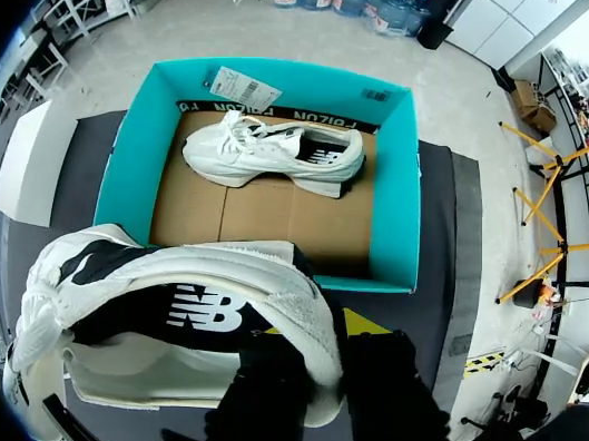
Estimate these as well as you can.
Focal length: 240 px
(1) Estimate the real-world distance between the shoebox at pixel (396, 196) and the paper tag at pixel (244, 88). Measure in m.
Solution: 0.290 m
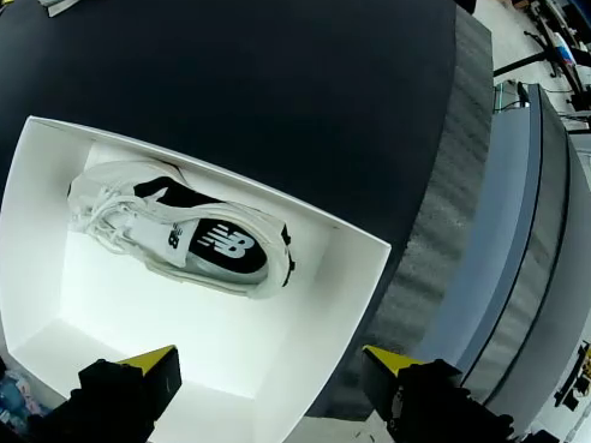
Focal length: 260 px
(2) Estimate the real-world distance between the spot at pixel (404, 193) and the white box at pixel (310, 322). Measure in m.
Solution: 0.222 m
